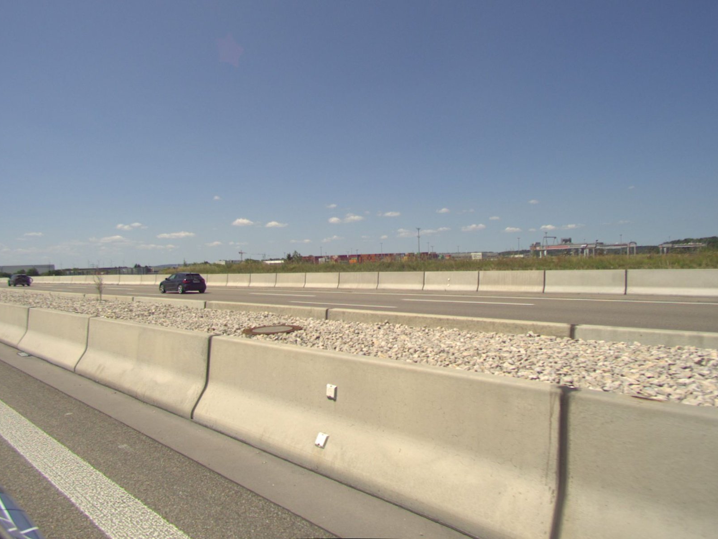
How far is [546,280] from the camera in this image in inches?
885

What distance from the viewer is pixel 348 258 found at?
121 feet

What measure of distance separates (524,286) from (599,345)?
20.0 metres

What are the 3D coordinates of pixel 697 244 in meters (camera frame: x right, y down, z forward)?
(16.49, -1.19, 22.23)

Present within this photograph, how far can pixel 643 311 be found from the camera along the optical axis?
1374cm

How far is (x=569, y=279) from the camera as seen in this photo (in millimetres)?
21810

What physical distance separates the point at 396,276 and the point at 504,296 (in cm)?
759

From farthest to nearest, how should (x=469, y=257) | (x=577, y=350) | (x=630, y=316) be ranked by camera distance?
(x=469, y=257) → (x=630, y=316) → (x=577, y=350)

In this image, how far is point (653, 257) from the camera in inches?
902

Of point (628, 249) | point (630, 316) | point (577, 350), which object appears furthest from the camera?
point (628, 249)

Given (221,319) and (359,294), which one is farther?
(359,294)

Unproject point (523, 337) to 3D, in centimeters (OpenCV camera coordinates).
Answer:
(167, 67, 461)

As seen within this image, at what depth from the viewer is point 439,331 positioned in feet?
17.5

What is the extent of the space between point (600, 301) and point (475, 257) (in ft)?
38.4

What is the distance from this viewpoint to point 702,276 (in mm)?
18592

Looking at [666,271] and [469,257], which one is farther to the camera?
[469,257]

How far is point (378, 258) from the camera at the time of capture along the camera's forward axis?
34453 mm

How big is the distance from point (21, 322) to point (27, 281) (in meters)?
59.9

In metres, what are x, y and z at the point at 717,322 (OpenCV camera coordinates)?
(8.52, 1.23, 10.87)

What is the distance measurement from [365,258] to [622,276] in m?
19.0

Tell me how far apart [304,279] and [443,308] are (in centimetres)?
1940

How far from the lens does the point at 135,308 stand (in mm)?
9323

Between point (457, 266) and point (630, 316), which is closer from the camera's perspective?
point (630, 316)
